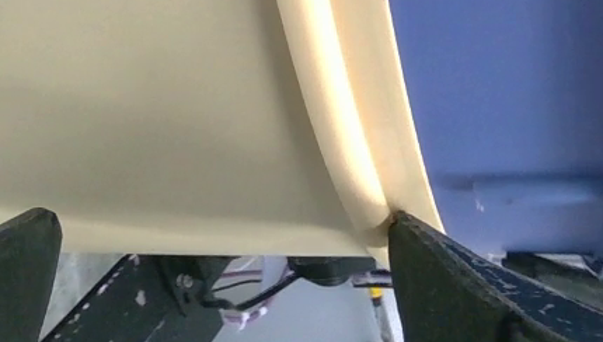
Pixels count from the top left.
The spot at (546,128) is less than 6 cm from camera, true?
No.
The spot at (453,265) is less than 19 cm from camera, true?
Yes.
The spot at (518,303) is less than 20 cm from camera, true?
Yes.
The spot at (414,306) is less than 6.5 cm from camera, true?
No.
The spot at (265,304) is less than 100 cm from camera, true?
Yes.
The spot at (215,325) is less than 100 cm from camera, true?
Yes.
